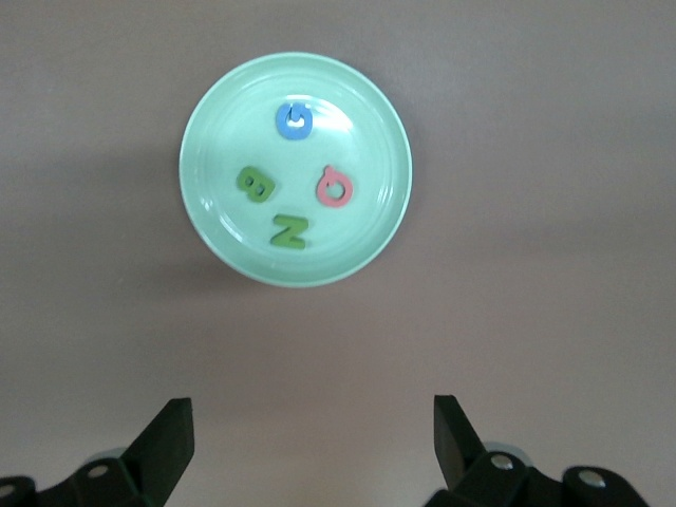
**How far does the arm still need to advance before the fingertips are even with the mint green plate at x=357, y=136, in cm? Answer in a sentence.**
I'd say 21.4 centimetres.

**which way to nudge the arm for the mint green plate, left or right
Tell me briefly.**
Right, that's it.

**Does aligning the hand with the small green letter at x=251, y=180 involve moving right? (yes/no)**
No

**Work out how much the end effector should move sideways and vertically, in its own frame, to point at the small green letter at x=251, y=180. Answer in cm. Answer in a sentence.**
It's 6.6 centimetres to the left and 10.3 centimetres up.

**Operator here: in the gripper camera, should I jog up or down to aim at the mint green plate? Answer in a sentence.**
Shift up.

